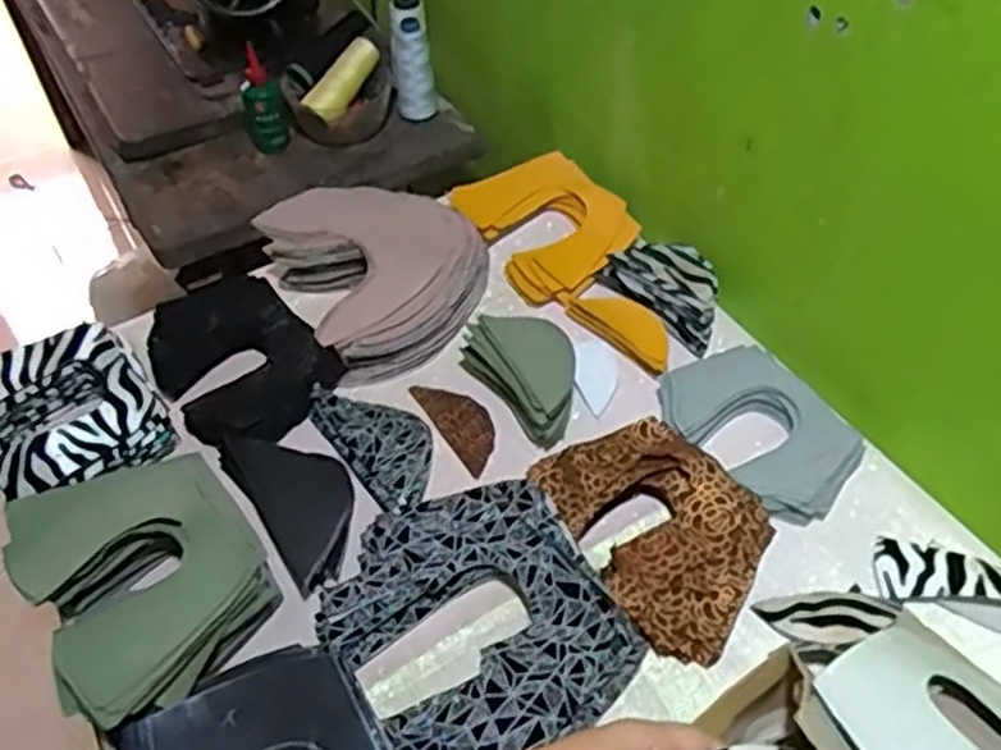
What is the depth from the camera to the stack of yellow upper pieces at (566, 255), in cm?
87.8
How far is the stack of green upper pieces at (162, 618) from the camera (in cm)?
61.6
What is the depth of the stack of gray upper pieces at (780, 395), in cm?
71.2
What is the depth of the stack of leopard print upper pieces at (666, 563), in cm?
65.4
